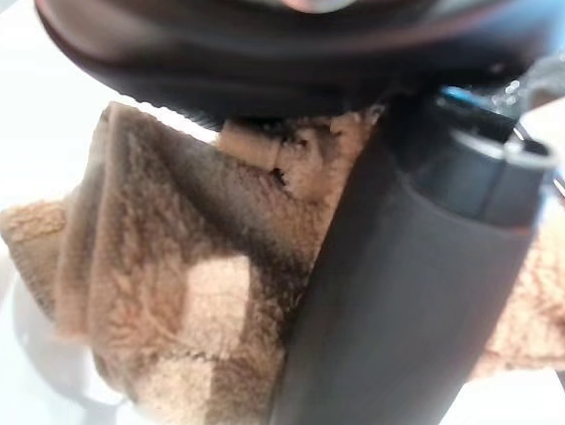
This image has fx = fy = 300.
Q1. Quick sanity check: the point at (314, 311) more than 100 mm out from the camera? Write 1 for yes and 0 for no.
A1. 0

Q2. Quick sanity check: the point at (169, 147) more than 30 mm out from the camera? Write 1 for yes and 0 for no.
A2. 1

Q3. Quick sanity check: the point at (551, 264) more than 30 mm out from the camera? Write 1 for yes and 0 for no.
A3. 1

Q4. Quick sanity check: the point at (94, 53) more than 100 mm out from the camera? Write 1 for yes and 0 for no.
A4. 0

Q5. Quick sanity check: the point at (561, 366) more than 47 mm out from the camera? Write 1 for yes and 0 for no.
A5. 1

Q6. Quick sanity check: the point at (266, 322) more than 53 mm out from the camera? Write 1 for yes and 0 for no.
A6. 1

